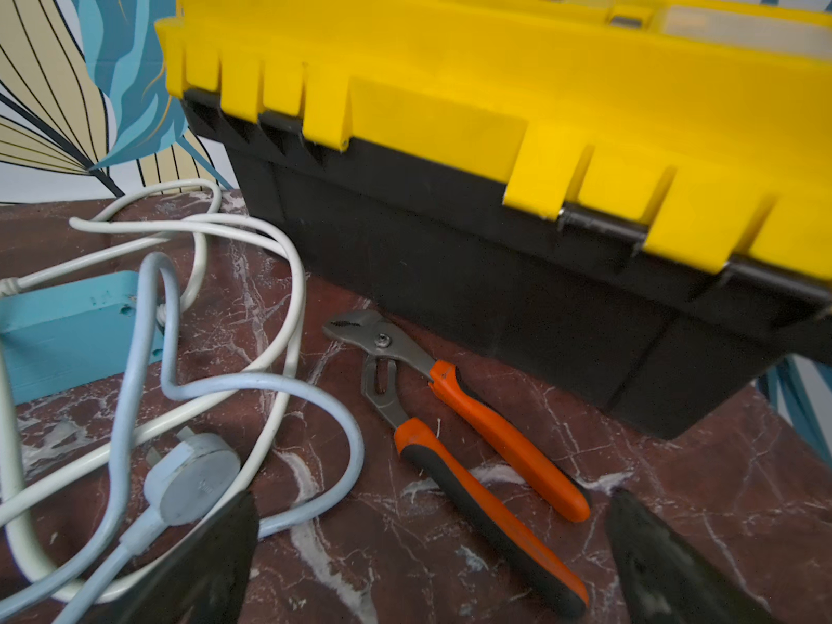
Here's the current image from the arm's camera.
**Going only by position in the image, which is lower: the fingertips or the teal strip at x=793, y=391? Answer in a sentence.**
In the image, the fingertips appear lower than the teal strip at x=793, y=391.

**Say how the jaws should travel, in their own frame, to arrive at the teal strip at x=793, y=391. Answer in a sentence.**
The hand-frame displacement from the fingertips to the teal strip at x=793, y=391 is 26.0 cm to the right, 7.5 cm down and 13.9 cm forward.

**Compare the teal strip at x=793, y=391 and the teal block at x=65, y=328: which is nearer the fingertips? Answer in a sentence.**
Given the teal strip at x=793, y=391 and the teal block at x=65, y=328, the closer one to the gripper is the teal block.

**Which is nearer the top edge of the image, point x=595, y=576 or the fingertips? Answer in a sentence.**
The fingertips are closer to the top edge than point x=595, y=576.

